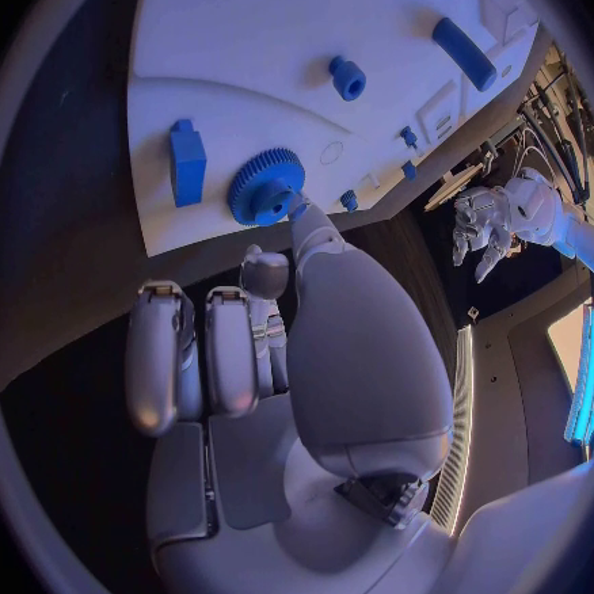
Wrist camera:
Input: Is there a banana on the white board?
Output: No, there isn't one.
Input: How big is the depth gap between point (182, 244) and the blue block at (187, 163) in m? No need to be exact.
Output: 0.08 metres
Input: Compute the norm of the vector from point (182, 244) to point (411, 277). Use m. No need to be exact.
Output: 1.56 metres
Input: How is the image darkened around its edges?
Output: The corners are dark, with a curved fisheye-like border around the view.
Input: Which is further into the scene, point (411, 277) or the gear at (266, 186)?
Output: point (411, 277)
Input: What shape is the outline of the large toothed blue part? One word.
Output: Round
